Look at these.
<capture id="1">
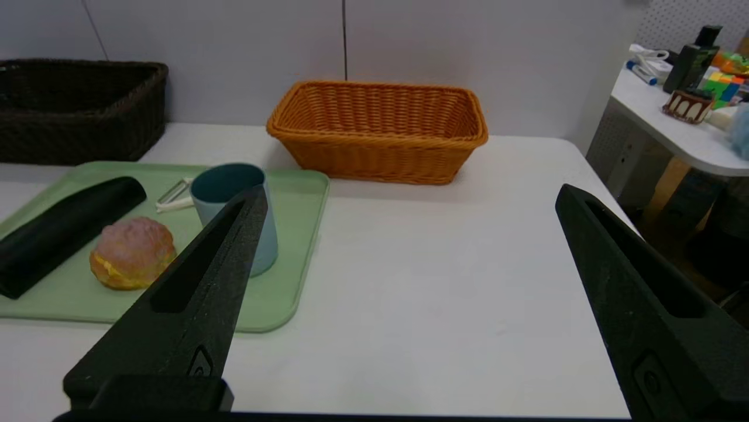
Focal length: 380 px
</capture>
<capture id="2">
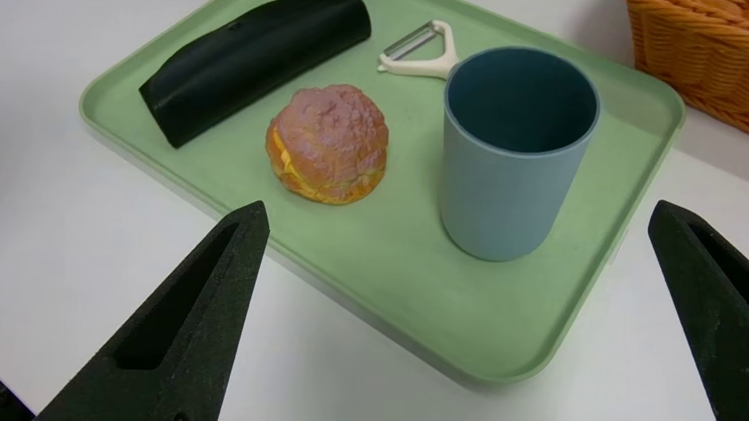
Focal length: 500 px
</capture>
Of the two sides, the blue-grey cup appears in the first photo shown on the left.
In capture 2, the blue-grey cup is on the right.
